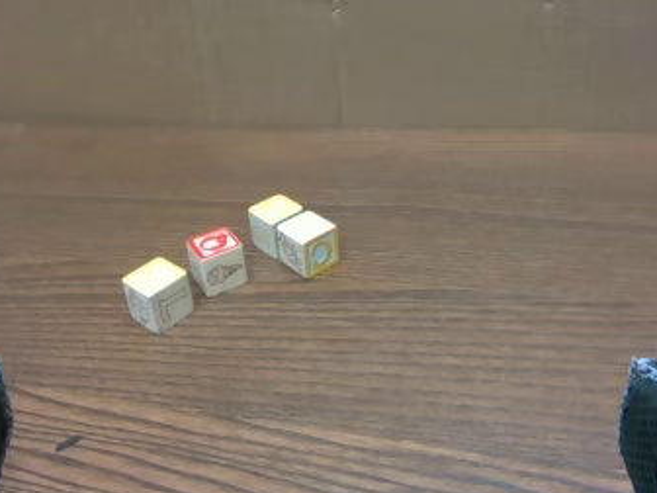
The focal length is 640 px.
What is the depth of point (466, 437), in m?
0.300
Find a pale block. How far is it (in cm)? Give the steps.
Location: (157, 286)
Opposite edges: (150, 262), (167, 328)
Apparent size = sqrt((167 - 150)^2 + (328 - 262)^2) = 68 px
Physical size: about 4.2 cm
Depth = focal length * physical size / apparent size = 640 * 4.2 / 68 = 39.5 cm
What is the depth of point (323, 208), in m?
0.504
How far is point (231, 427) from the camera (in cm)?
31.8
